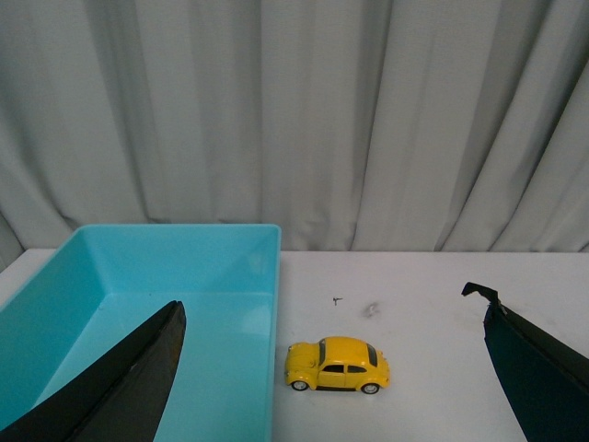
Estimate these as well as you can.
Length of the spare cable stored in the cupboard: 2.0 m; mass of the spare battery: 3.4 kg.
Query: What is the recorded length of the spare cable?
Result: The recorded length of the spare cable is 2.0 m.
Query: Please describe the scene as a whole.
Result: A small yellow toy car rests on a pale tabletop, immediately to the right of an open teal container. A plain curtain hangs behind the table. Two dark gripper fingers extend into view from the lower left and lower right.
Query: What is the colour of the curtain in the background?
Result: The curtain is grey.
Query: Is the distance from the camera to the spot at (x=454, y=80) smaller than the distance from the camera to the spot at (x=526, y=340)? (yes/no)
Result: No.
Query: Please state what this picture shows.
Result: The picture shows a yellow toy car beside an open teal bin on a white surface, with a curtain behind them and dark gripper fingers at the lower edges.
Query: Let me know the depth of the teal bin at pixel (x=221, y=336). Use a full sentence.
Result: In this image, the depth of the teal bin at pixel (x=221, y=336) is roughly 42.4cm.
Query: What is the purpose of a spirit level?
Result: A spirit level is used to check whether a surface is horizontal or vertical.
